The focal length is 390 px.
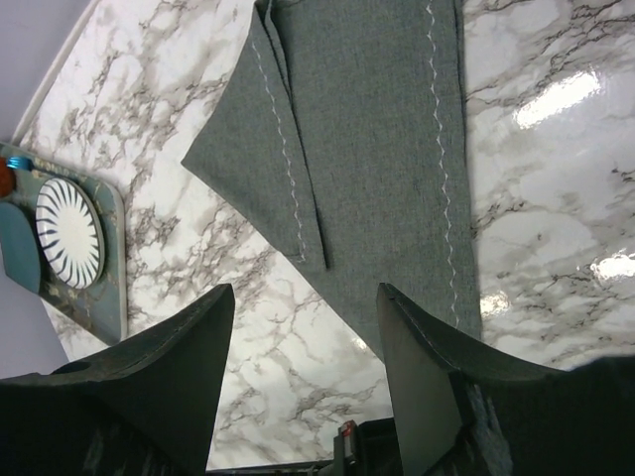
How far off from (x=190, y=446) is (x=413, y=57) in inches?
13.36

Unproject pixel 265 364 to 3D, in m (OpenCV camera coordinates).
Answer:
(-0.074, 0.168, 0.524)

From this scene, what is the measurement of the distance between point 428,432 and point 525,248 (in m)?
0.290

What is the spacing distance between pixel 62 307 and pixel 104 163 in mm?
361

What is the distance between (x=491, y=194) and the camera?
1.088ft

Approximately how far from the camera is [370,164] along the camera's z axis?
38.0 cm

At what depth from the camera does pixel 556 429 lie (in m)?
0.042

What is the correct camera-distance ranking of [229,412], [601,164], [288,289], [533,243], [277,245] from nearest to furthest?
1. [601,164]
2. [533,243]
3. [277,245]
4. [288,289]
5. [229,412]

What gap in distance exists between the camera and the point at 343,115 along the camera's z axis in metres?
0.384

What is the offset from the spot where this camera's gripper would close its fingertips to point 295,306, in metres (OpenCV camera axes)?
(-0.024, 0.062, 0.325)

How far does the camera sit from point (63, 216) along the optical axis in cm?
69.9

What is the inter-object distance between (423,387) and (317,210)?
1.139ft

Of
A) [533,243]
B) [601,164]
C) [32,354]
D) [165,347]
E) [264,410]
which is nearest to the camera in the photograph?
[165,347]

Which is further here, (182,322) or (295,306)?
(295,306)

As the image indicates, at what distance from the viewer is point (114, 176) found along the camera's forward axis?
0.614 metres

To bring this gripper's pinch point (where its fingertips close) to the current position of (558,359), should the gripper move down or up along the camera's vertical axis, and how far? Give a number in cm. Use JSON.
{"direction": "down", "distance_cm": 8.3}

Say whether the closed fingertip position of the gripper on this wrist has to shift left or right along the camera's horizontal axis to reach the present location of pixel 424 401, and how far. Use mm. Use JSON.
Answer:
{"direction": "right", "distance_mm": 28}

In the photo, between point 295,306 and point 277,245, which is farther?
point 295,306

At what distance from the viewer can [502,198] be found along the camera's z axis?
12.90 inches

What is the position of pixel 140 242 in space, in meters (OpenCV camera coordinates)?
(-0.285, 0.004, 0.615)

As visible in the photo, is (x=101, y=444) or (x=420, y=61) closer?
(x=101, y=444)

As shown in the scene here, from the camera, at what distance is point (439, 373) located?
0.235 feet

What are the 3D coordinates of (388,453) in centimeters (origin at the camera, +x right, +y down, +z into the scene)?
(6.2, 19.3, 34.9)

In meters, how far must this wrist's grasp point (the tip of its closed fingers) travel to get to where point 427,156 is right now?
0.244

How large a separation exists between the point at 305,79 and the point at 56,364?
2.864ft

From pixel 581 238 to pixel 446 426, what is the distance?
0.300m

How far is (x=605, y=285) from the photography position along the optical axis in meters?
0.301
